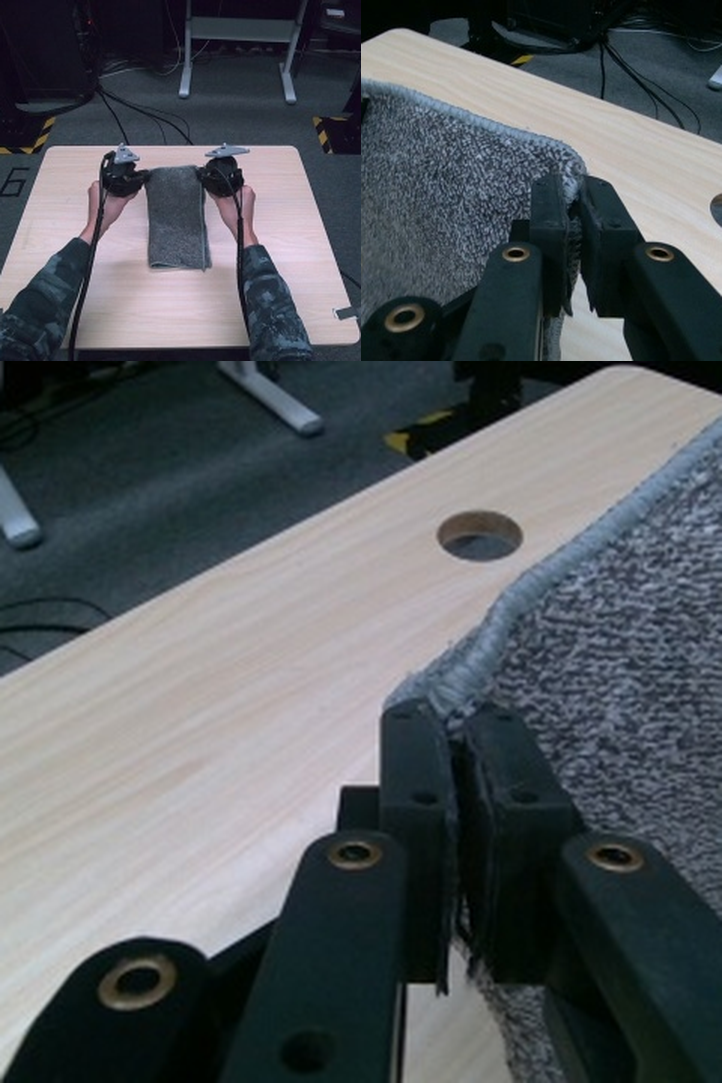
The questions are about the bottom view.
distance camera to the towel at column 717, row 678 = 13 cm.
pixel column 617, row 513 observed depth = 12 cm.
depth of pixel column 185, row 807 = 28 cm.
pixel column 374, row 425 camera distance = 177 cm.
pixel column 170, row 546 depth value = 148 cm.
spatial distance pixel column 149, row 765 to the towel at column 717, row 678 = 24 cm.
